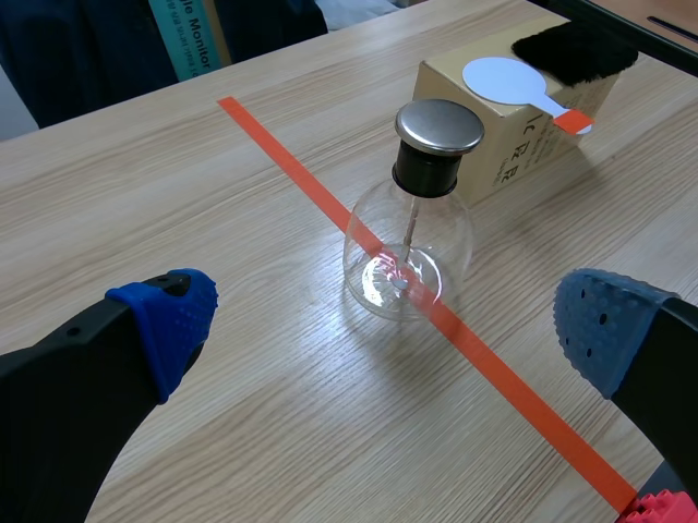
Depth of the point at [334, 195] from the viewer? Roughly 41.1 centimetres
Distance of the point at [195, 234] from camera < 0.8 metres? Yes
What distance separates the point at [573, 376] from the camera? Roughly 31.4 centimetres
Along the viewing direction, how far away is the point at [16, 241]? Roughly 37.2 centimetres
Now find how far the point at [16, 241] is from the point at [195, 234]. Roughly 15.6 centimetres
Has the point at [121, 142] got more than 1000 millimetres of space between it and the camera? No
